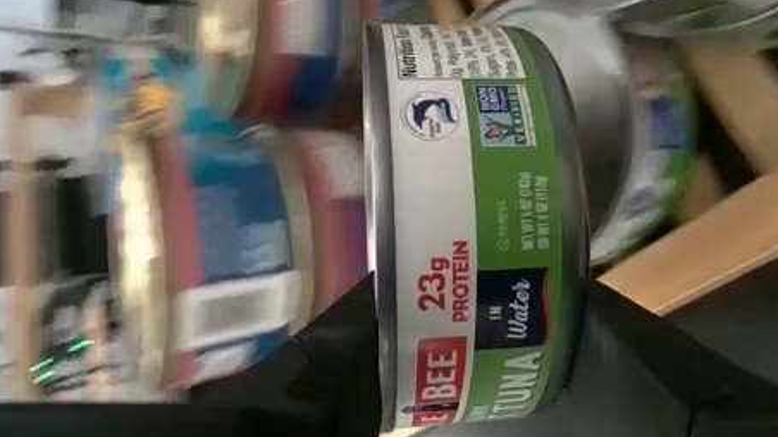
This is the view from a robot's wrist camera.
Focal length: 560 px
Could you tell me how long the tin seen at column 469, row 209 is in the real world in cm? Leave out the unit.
6.9
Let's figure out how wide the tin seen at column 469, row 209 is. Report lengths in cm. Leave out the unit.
3.3
